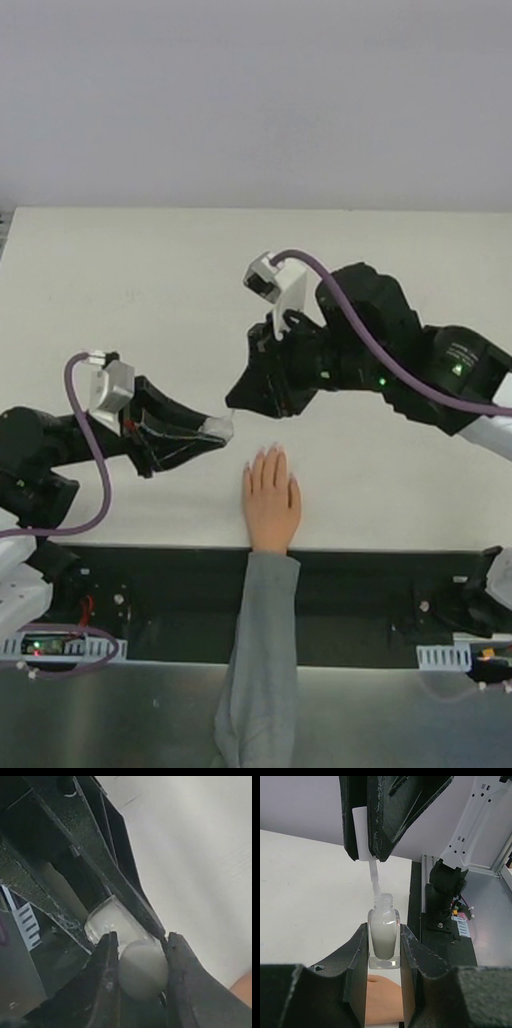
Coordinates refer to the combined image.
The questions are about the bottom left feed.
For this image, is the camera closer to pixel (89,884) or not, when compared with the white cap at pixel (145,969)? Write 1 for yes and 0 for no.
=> 0
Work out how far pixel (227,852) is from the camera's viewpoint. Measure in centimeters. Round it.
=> 47
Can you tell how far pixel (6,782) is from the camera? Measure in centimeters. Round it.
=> 19
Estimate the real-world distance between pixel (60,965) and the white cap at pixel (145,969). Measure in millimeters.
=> 419
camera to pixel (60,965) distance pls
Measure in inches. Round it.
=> 21
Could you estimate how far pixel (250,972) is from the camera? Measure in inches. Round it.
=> 17
